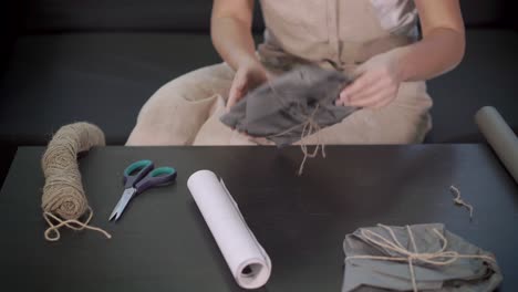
**Question:** Width of the roll of white paper at pixel (230, 230) greater than 0.044 m?
**Answer:** yes

